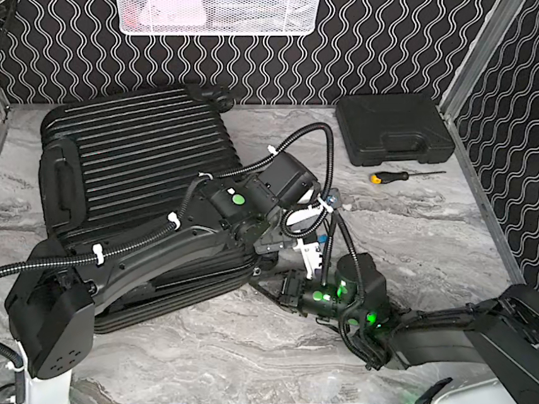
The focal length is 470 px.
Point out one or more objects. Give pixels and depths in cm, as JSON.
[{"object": "black plastic tool case", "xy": [404, 126], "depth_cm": 109.8}, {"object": "pink triangle card", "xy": [177, 1], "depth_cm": 87.5}, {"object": "yellow black screwdriver", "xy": [380, 178], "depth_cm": 106.3}]
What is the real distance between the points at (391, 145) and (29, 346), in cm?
89.1
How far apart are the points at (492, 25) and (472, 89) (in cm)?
18.0
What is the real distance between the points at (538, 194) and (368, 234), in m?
0.330
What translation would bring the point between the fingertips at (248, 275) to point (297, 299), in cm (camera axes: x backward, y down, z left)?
8.0, 1.8, -7.0
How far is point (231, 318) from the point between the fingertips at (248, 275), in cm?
11.1
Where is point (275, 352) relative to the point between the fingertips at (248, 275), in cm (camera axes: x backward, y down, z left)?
-1.6, 14.4, -5.0
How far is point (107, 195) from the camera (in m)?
0.817
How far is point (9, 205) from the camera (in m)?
1.040
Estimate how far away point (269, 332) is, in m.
0.870
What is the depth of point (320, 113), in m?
1.217
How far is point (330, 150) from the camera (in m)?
0.676
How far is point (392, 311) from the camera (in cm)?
72.1
